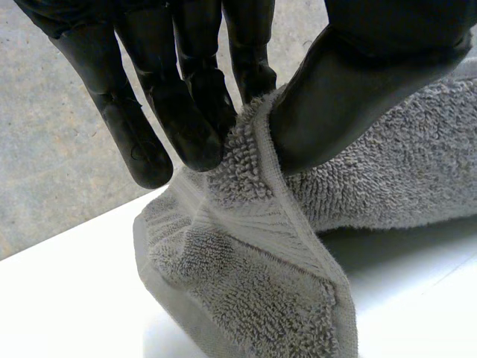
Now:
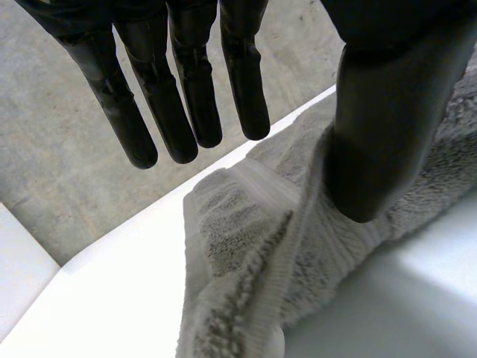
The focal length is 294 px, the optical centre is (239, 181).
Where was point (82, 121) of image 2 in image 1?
[14, 134]
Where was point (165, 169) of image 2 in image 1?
[97, 194]
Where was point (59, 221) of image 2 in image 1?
out of view
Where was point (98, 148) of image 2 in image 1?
[26, 164]
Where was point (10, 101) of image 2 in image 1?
out of view
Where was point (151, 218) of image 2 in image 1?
[71, 244]
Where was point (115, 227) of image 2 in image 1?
[32, 246]
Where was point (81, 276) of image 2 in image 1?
out of view
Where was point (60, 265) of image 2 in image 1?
out of view
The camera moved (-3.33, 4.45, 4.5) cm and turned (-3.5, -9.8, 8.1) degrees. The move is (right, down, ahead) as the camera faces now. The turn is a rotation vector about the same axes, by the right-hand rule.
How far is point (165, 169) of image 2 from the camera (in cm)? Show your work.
Same point in image 1: (97, 194)
Lens distortion: small
Without the rotation = (97, 194) rotated by (3.5, 9.8, -8.1) degrees = (157, 191)
Shift in y = 191 - 169 = 22 px
Pixels from centre = 191 - 181 = 10 px
Depth = (focal length * move down - pixels from centre * move ahead) / shift = (294 * 4.45 - 10 * 4.5) / 22 = (1308.3 - 45) / 22 = 1263.3 / 22 = 57.4 cm
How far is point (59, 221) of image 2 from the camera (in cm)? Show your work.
Same point in image 1: out of view, so can't triangulate
Depth by eye ~ 55.3 cm
